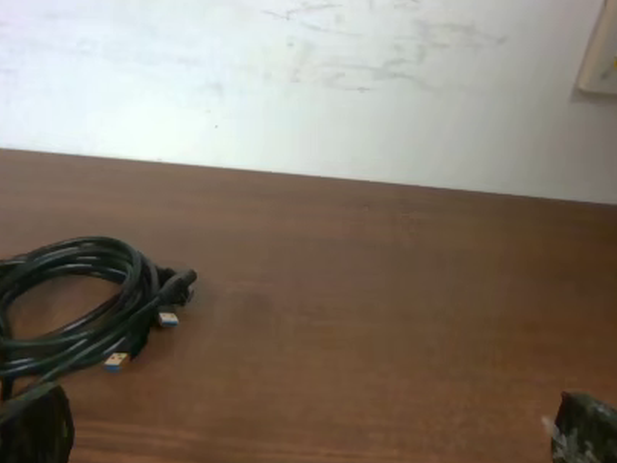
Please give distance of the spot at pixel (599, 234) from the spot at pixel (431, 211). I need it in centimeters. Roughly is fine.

Approx. 20 centimeters.

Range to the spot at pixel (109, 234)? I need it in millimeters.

Approx. 462 millimeters.

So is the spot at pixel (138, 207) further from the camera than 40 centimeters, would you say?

Yes.

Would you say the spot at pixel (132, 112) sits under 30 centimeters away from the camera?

No.

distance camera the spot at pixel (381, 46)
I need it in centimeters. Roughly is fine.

Approx. 56 centimeters.

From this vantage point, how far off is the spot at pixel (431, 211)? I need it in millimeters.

Approx. 576 millimeters.

